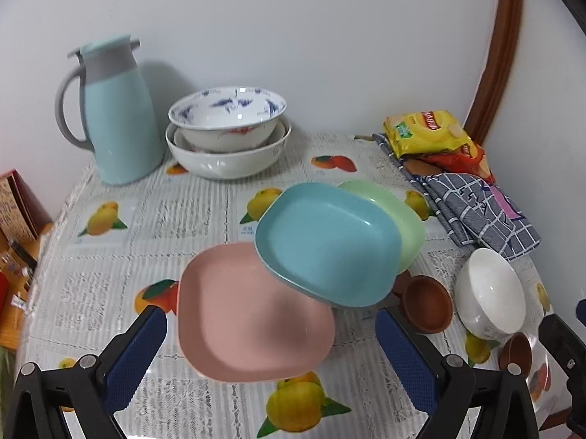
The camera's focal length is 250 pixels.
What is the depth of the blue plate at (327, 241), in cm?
24.7
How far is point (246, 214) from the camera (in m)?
0.319
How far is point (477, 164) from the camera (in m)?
0.384
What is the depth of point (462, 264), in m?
0.291
